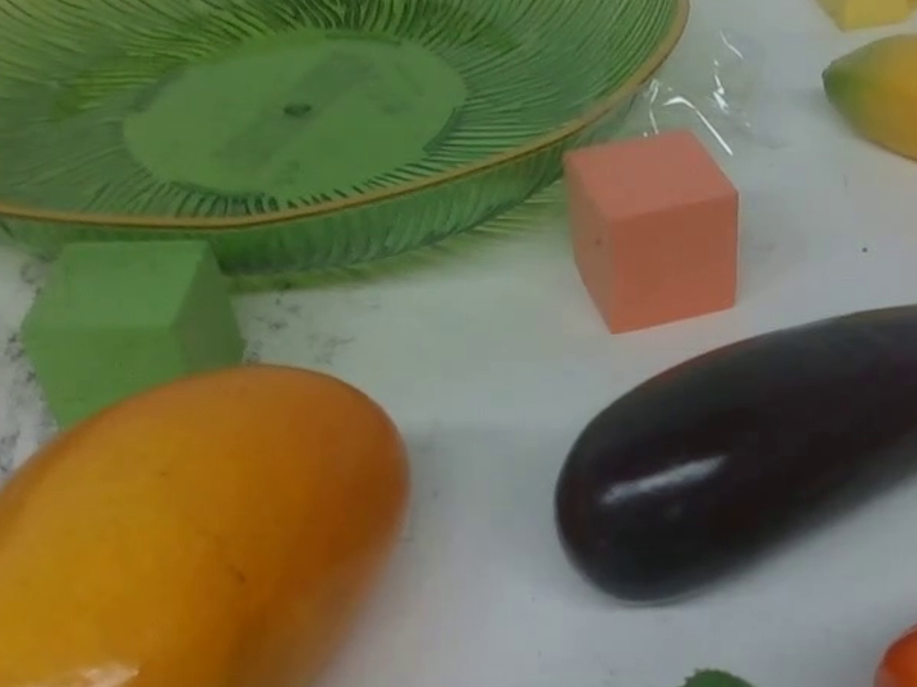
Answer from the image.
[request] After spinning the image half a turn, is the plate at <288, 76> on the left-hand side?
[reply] No.
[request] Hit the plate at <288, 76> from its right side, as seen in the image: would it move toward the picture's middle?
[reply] No.
